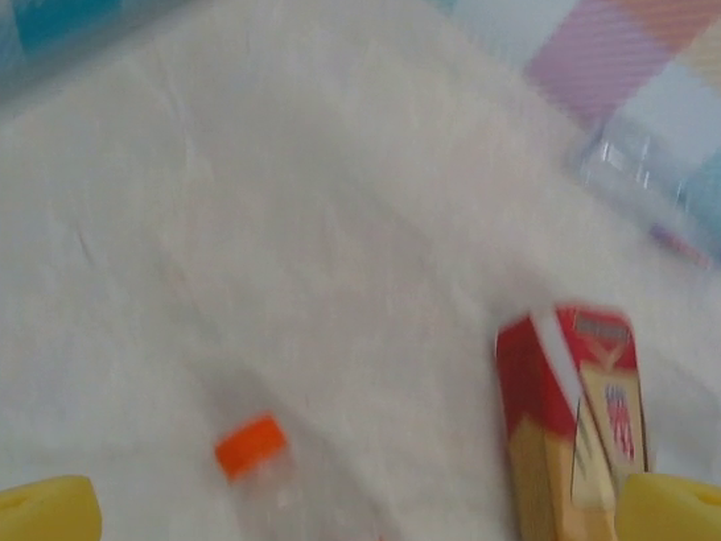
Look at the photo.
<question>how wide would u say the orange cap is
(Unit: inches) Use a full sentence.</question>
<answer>The span of the orange cap from edge to edge is 0.7 in.</answer>
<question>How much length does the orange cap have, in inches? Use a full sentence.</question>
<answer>Measured end to end, the orange cap is approximately 1.2 in.</answer>
